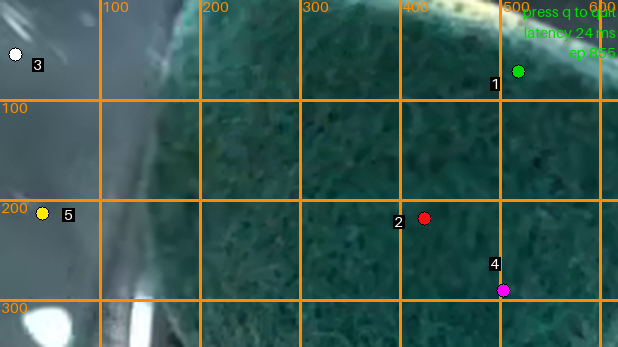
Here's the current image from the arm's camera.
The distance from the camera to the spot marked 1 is 3 inches.
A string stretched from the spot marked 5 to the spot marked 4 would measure 6 inches.
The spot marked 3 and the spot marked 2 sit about 5 inches from each other.
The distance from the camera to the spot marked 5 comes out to 7 inches.
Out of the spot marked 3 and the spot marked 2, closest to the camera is the spot marked 2.
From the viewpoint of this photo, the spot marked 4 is 3 inches away.
